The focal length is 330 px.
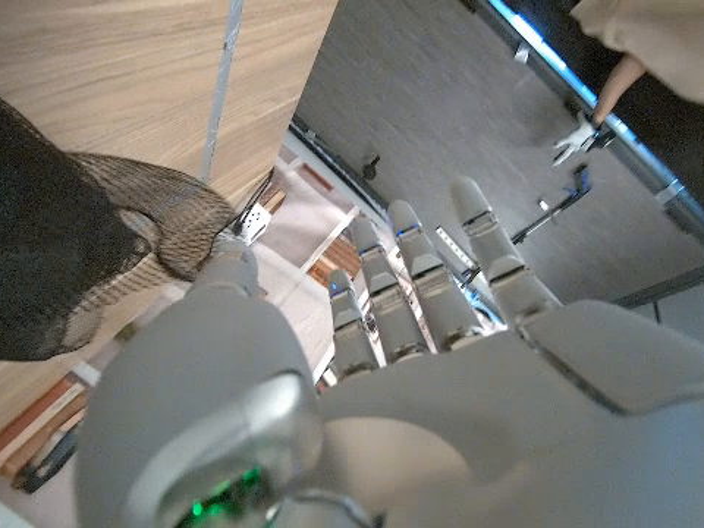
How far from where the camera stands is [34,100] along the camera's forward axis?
21.0 centimetres

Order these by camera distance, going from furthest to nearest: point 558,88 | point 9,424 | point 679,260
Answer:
point 679,260 → point 558,88 → point 9,424

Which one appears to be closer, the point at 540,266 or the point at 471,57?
the point at 471,57

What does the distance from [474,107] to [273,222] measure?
50.39 inches

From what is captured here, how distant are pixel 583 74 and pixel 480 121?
1.363 feet

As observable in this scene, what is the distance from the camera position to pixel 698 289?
1.734m

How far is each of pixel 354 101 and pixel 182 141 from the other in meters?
1.658

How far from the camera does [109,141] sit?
286mm

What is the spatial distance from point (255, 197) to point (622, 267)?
6.485ft

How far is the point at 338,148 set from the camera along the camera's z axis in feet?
6.698

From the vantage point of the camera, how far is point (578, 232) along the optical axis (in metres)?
1.774

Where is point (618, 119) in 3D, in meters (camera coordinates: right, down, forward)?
(1.123, -0.559, 1.437)

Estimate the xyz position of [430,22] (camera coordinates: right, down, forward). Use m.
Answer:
(0.355, -1.010, 1.529)

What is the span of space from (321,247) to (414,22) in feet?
4.143

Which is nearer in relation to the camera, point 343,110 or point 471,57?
point 471,57

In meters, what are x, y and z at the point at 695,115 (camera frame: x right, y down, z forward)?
(1.337, -0.531, 1.335)

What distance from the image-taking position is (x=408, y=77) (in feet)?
5.537

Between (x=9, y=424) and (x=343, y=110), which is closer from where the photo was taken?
(x=9, y=424)

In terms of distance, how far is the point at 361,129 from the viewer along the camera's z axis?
1.927 meters

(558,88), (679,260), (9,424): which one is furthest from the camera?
(679,260)

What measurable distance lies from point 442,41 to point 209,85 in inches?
60.22

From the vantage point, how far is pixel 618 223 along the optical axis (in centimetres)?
168.1

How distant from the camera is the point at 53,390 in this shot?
0.490 meters
